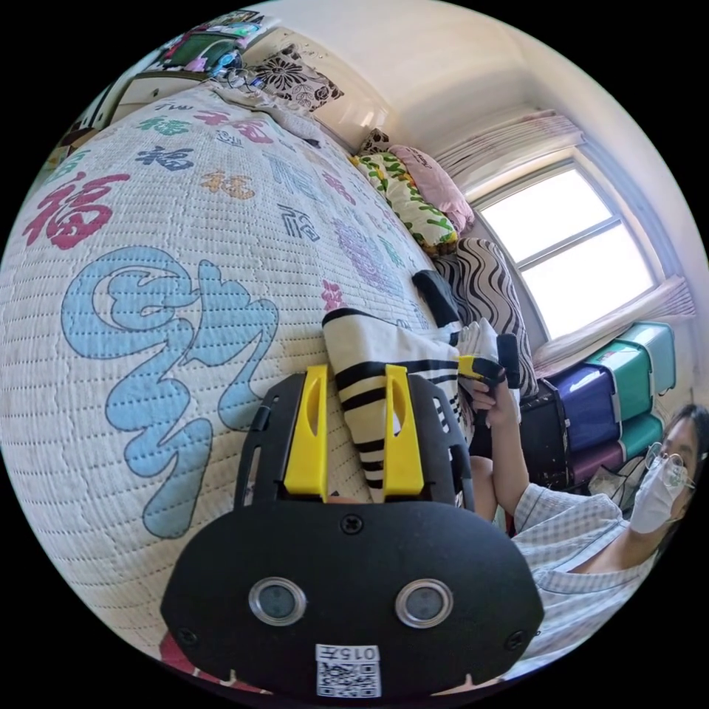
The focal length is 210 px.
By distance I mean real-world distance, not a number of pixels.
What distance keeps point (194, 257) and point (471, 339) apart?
2.093 ft

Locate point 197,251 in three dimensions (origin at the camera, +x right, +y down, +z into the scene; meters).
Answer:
(-0.137, -0.095, 0.131)

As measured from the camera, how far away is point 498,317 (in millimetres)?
1048

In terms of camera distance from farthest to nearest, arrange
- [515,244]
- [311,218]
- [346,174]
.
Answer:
[515,244] > [346,174] > [311,218]

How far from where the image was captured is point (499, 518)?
0.540 metres

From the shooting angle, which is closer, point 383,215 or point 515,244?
point 383,215

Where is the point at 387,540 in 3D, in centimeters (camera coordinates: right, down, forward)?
(0.8, 4.6, 4.1)

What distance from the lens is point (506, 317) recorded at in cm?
103.9

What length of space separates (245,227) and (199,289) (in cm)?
9.8

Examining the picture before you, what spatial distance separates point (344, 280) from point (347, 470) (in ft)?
0.787

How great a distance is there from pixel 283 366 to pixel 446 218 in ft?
5.473

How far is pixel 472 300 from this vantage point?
115.8 cm

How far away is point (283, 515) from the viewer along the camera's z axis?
4.7 cm

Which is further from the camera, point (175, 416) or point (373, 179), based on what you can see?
point (373, 179)

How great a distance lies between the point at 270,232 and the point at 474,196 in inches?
97.66

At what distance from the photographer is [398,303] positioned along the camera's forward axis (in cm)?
41.2

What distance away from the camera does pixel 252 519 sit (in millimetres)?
44

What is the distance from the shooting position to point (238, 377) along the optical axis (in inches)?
5.26

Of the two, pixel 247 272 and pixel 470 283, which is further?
pixel 470 283

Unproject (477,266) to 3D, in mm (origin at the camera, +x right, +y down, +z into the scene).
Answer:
(791, -626, 1156)

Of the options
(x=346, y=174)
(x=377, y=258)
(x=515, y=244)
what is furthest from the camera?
(x=515, y=244)

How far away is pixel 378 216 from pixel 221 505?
0.853 meters

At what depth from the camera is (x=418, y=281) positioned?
58.3cm
